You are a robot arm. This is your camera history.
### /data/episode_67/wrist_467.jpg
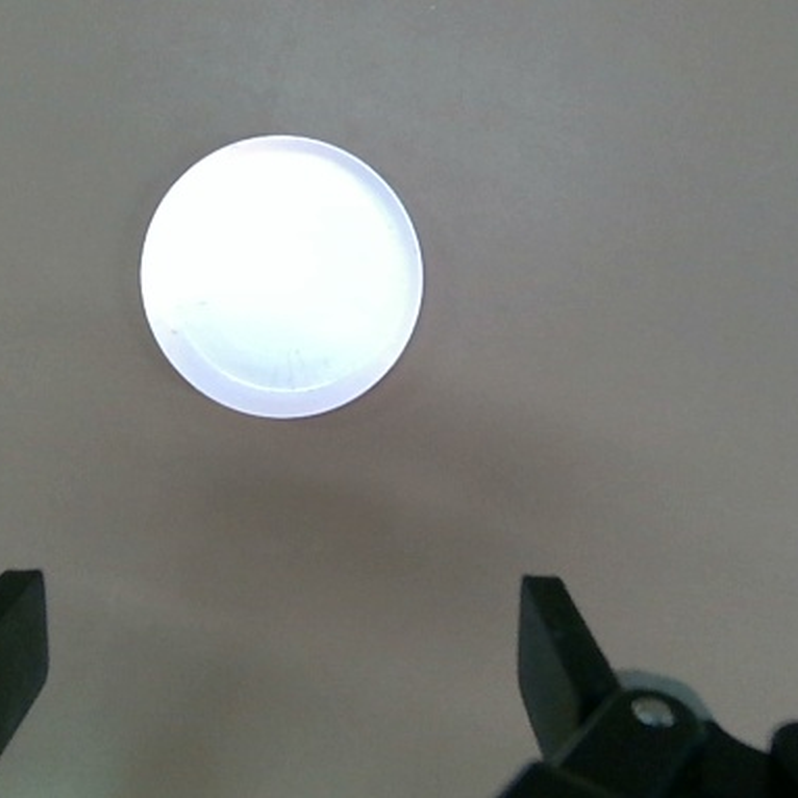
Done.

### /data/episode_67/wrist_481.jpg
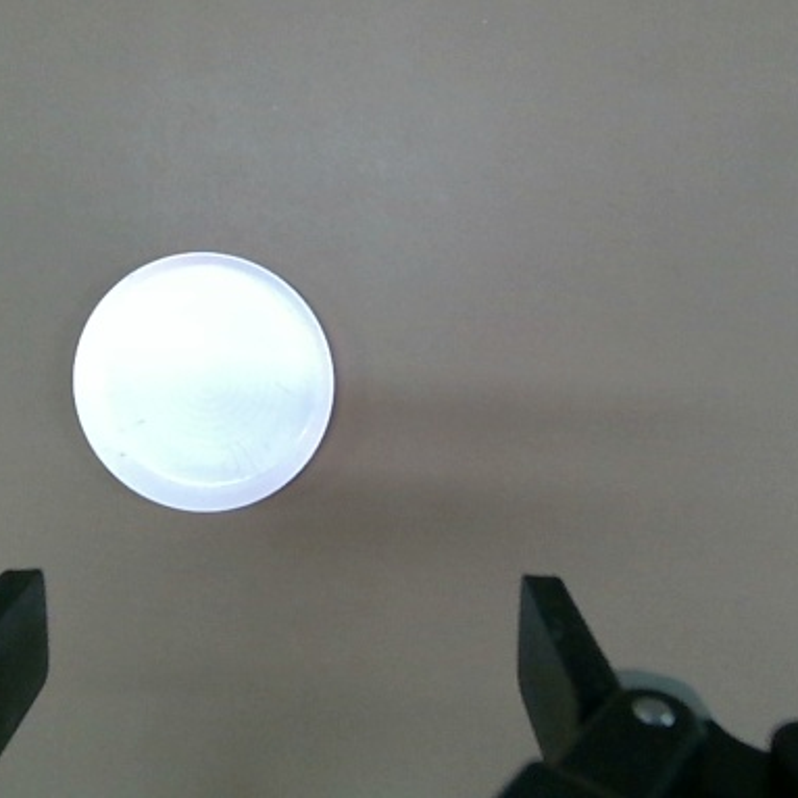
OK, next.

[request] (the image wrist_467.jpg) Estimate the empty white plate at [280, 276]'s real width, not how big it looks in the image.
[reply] 18.6 centimetres
